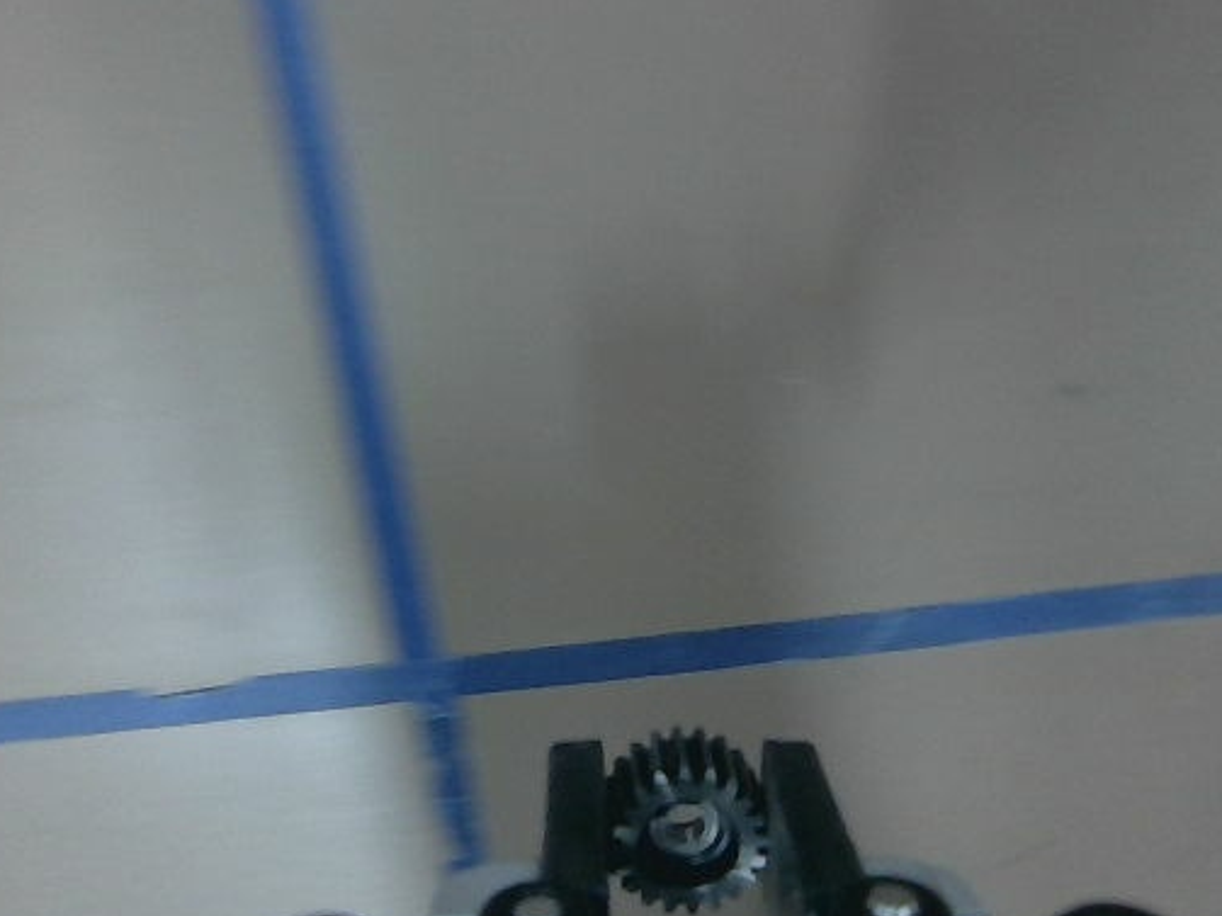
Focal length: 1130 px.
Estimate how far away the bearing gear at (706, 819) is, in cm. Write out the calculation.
Actual size ≈ 1.9 cm
Edge pixels: (613, 825), (763, 816)
Size in pixels = √((763 − 613)² + (825 − 816)²) = 150 px
Depth = focal length × actual size / size in pixels = 1130 × 1.9 / 150 = 14.3 cm
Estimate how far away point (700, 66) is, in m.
0.23
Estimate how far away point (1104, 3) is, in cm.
22.6
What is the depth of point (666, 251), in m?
0.24
